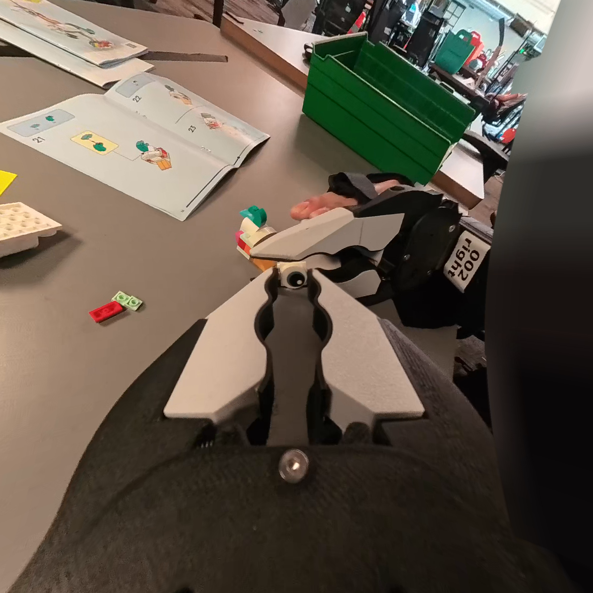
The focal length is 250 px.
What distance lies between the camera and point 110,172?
0.231 meters

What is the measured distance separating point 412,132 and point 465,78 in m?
4.488

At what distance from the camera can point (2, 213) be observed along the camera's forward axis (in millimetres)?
162

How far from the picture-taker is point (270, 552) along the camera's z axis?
4.0 centimetres

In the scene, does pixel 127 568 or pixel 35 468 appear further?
pixel 35 468

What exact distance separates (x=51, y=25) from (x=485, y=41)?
5.763 meters

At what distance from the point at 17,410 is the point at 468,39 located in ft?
14.586

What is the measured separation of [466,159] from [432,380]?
900 mm

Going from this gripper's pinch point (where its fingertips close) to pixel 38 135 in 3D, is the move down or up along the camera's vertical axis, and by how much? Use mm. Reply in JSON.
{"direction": "up", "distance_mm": 130}

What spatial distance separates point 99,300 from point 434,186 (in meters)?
0.632

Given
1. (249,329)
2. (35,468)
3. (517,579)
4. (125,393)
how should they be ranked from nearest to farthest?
1. (517,579)
2. (125,393)
3. (249,329)
4. (35,468)

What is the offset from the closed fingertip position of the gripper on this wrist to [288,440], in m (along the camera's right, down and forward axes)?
(-0.005, 0.111, 0.013)

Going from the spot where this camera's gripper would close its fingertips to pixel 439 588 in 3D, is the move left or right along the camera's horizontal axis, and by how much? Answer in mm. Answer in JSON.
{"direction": "right", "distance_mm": 21}

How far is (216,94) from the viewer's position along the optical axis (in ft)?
1.329

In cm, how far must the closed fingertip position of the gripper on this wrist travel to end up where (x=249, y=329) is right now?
7.0

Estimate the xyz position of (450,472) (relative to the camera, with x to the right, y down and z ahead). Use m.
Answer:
(0.033, 0.037, 0.053)

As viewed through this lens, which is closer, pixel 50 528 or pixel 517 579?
pixel 517 579

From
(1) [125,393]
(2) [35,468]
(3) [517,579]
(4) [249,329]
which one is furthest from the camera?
(2) [35,468]

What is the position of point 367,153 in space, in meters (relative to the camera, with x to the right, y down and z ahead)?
(0.135, -0.272, 0.475)

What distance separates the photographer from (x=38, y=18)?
0.321 meters

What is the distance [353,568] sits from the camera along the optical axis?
3.8 centimetres

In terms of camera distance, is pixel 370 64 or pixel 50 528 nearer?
pixel 50 528

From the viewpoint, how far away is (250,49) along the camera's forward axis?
0.594 m

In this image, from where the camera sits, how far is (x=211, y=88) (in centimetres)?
40.8

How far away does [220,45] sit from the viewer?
0.537 metres

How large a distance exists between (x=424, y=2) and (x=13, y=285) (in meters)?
6.777

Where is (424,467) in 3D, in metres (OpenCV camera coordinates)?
(0.026, 0.035, 0.050)
